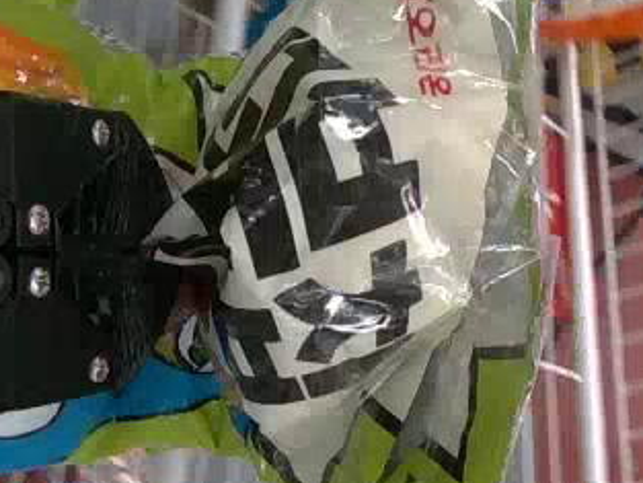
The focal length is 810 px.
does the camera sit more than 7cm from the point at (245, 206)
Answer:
yes
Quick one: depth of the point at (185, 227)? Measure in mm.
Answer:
171mm
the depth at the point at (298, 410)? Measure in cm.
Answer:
16.1cm
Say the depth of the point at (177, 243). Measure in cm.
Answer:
17.2cm
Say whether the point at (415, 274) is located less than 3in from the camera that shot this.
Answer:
no
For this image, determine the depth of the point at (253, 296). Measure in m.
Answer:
0.160m
